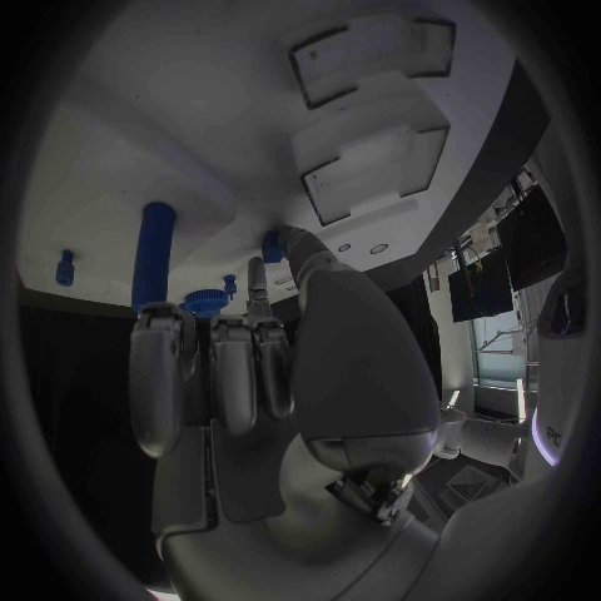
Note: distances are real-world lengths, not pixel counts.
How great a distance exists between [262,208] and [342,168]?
55 millimetres

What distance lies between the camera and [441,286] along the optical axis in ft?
8.053

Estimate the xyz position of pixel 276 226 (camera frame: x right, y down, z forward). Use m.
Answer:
(-0.015, -0.045, 0.120)

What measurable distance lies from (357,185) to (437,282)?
3.522 meters

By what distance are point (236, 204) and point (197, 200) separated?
0.093 feet

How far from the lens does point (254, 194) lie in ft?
0.288

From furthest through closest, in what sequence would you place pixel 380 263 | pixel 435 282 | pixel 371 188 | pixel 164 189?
pixel 435 282, pixel 380 263, pixel 371 188, pixel 164 189

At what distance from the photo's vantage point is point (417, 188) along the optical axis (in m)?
0.075

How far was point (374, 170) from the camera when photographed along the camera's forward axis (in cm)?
6.7

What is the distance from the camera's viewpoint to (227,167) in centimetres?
6.7

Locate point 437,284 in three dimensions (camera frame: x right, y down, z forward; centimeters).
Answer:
(259.9, -23.4, 247.0)

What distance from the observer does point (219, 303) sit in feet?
0.700

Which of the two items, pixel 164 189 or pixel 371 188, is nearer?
pixel 164 189

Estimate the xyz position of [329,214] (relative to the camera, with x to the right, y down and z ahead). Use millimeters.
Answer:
(18, -38, 88)

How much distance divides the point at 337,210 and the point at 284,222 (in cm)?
4.5

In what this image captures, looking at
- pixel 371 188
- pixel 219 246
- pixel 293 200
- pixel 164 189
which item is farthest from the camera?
pixel 219 246

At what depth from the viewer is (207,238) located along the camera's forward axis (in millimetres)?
90

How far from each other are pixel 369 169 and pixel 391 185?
19 millimetres

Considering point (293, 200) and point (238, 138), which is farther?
point (293, 200)

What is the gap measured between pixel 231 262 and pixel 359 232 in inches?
4.74

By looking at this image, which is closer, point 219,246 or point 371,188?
point 371,188

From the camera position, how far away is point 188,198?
0.061m

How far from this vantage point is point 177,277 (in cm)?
14.2
